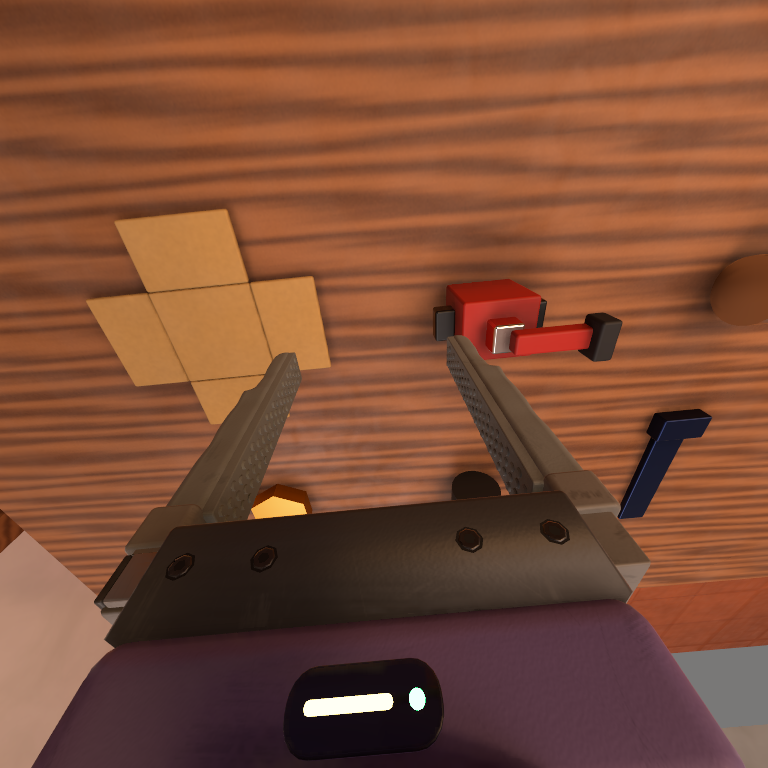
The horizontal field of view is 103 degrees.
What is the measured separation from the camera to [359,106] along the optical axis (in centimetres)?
19.1

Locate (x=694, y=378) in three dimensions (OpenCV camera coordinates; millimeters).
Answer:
(308, -5, 303)

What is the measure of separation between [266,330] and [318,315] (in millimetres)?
46

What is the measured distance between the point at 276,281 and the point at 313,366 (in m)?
0.08

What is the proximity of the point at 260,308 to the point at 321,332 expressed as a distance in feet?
0.17

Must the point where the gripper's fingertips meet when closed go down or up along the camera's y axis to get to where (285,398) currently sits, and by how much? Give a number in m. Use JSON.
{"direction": "down", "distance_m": 0.021}

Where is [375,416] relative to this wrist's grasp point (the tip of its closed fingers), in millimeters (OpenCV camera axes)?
(-2, 47, 145)

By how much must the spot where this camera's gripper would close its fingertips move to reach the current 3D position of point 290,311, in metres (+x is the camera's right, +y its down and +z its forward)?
(-0.070, -0.045, 0.081)

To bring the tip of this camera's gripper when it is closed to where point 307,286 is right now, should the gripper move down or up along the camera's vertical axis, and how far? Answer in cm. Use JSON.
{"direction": "up", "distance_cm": 6.2}

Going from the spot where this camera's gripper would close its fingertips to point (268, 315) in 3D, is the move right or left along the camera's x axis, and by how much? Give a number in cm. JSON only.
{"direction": "left", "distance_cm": 8.8}

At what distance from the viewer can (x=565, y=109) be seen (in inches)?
7.69

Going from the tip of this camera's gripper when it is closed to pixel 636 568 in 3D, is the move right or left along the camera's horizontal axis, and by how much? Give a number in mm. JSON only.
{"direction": "right", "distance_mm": 55}

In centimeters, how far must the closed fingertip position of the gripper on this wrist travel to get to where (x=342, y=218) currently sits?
12.1

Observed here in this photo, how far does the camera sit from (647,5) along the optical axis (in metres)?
0.17

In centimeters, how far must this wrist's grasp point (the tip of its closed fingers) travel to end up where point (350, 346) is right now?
10.9

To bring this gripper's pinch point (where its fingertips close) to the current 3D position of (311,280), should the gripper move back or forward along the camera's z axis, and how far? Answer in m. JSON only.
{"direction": "forward", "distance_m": 0.069}

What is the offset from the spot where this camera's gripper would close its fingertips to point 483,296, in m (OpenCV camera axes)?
(0.075, -0.046, 0.042)

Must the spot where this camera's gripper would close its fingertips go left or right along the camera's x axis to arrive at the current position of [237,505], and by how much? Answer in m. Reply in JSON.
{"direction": "left", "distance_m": 0.037}

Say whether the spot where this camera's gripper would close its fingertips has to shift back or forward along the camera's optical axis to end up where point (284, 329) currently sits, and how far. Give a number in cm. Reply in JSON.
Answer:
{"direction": "forward", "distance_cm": 8.8}

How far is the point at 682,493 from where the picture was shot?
1.286ft
